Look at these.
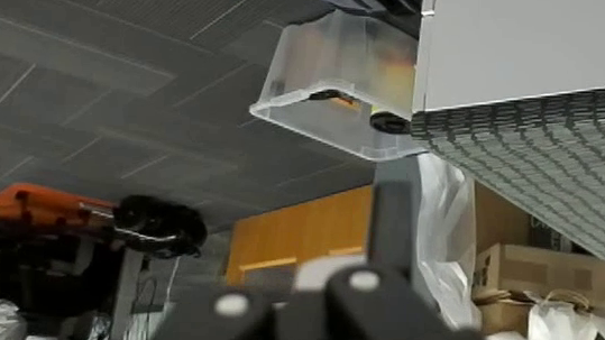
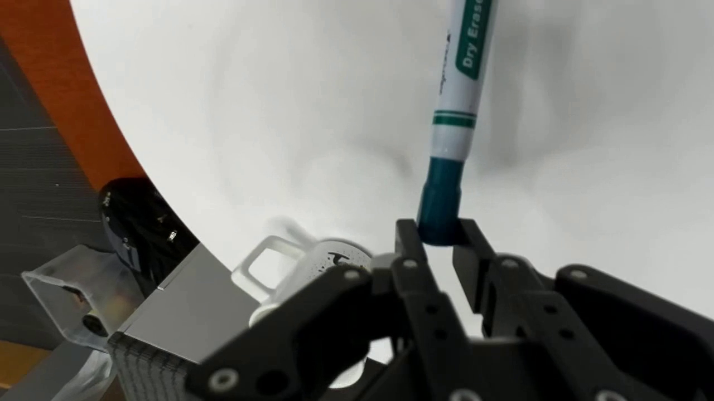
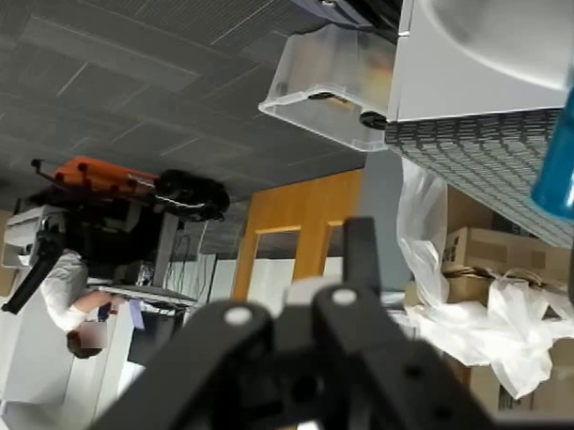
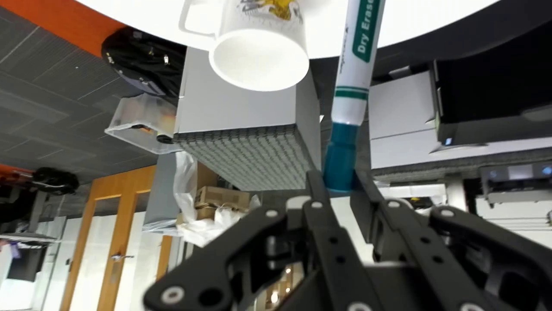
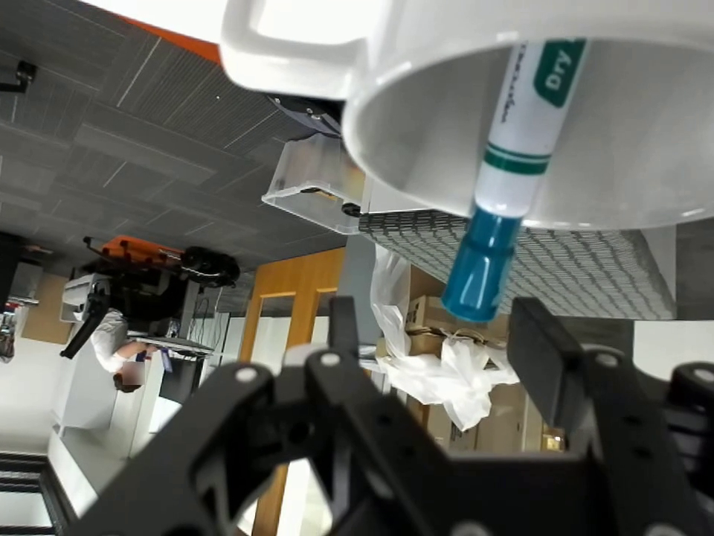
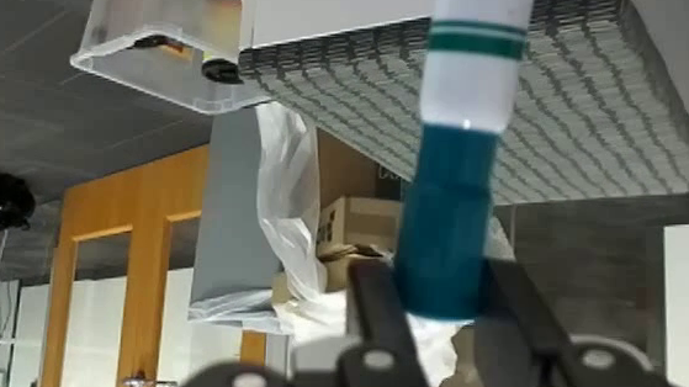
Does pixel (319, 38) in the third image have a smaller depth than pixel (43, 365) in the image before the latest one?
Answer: yes
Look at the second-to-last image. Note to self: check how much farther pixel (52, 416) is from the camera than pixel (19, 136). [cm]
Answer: about 481 cm
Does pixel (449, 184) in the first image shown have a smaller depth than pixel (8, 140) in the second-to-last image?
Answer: yes
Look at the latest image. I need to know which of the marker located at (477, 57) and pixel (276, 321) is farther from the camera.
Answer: pixel (276, 321)
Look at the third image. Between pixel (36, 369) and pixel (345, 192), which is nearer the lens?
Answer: pixel (345, 192)
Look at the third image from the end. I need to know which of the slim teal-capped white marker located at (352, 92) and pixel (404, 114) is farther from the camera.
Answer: pixel (404, 114)
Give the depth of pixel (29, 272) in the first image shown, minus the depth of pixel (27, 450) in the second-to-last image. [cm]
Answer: -203 cm
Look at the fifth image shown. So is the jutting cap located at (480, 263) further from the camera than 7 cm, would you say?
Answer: yes
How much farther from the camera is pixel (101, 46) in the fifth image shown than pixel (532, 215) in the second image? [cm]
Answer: 138 cm
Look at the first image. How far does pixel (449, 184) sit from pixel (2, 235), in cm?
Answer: about 399 cm
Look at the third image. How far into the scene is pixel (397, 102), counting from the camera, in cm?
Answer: about 107 cm
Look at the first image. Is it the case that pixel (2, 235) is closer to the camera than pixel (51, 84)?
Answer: no
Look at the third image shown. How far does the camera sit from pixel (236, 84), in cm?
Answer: about 272 cm
